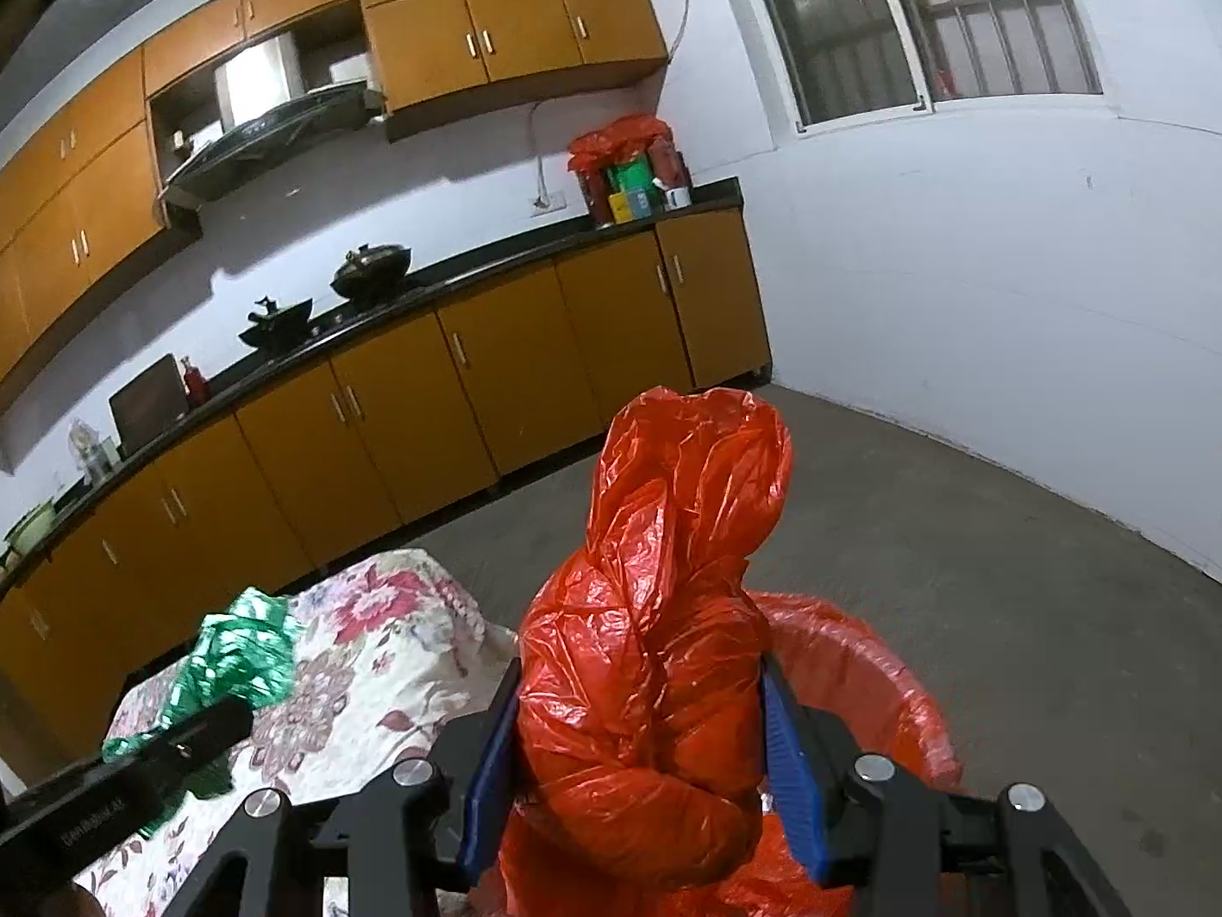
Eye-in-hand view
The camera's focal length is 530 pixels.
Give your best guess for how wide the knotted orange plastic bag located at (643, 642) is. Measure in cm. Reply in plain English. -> 5.4 cm wide.
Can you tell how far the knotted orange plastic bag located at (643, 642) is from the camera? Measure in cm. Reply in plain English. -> I'd estimate 10.3 cm.
